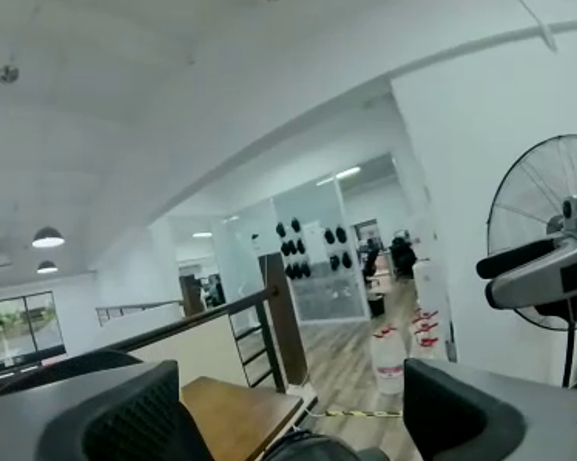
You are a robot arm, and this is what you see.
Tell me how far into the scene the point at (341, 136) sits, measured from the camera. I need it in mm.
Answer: 3401 millimetres
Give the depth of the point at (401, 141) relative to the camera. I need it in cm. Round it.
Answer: 296 centimetres
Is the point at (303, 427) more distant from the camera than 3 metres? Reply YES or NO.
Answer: NO
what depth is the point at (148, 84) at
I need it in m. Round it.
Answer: 2.46 metres
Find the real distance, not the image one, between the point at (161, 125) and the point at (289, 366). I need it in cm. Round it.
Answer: 302 centimetres
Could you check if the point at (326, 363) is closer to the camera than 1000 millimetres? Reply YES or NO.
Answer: NO
